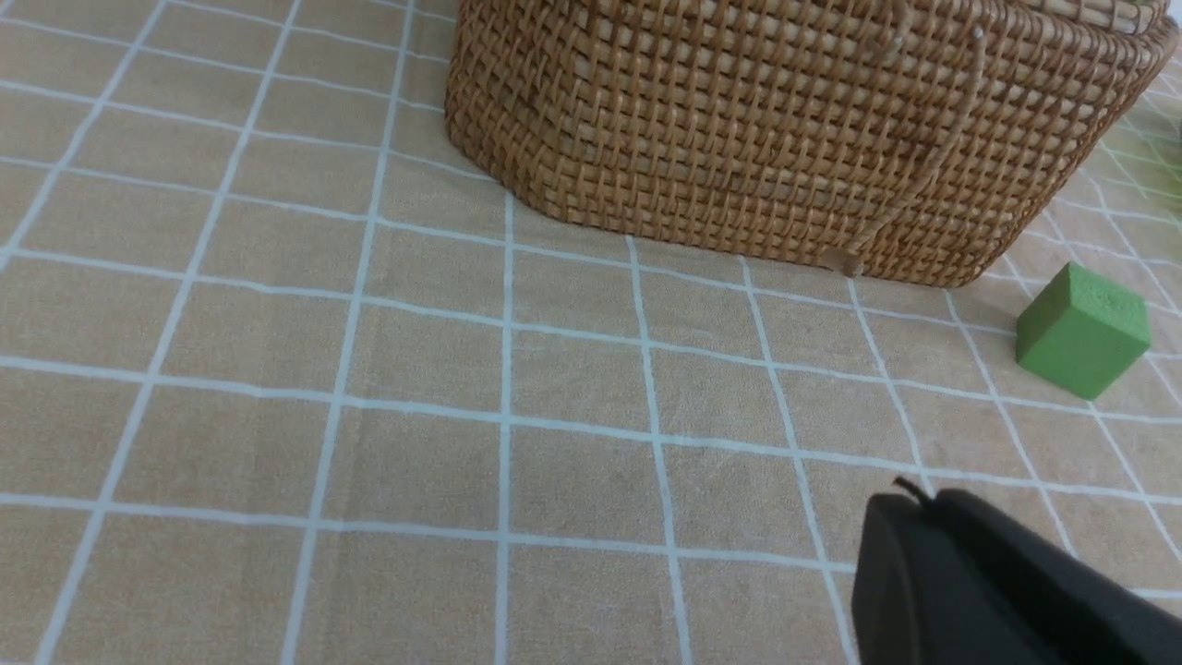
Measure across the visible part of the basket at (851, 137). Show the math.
True size ≈ 23.9 cm
Opposite edges: (452, 143), (1095, 143)
Size in pixels = 1095 − 452 = 643 px
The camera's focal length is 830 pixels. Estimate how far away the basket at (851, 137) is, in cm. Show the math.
Depth = focal length × true size / size in pixels = 830 × 23.9 / 643 = 30.9 cm
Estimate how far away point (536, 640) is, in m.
0.203
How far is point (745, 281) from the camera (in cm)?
32.9
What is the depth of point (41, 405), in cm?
20.5
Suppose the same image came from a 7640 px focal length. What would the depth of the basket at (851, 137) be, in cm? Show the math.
Depth = focal length × true size / size in pixels = 7640 × 23.9 / 643 = 284.0 cm
